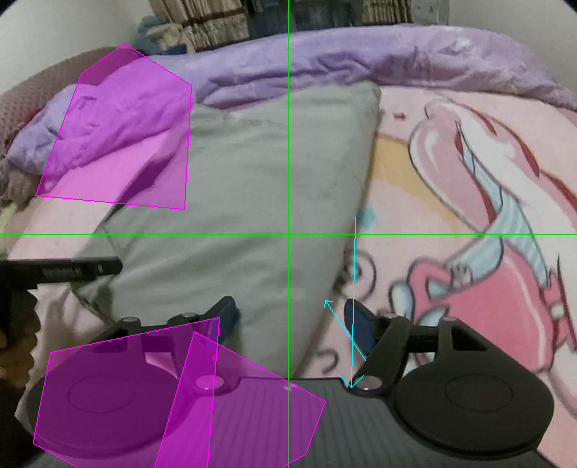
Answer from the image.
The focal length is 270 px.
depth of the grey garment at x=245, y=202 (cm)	19.4
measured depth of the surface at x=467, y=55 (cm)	45.4
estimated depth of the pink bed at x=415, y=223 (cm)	22.1
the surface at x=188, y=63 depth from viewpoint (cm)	69.4
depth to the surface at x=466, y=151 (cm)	28.0
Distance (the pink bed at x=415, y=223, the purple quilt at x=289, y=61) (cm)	48.6
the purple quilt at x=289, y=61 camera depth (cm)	49.5
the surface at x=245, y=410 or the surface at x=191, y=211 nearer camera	surface at x=245, y=410
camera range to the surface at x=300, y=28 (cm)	229.8
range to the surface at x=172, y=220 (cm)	19.8
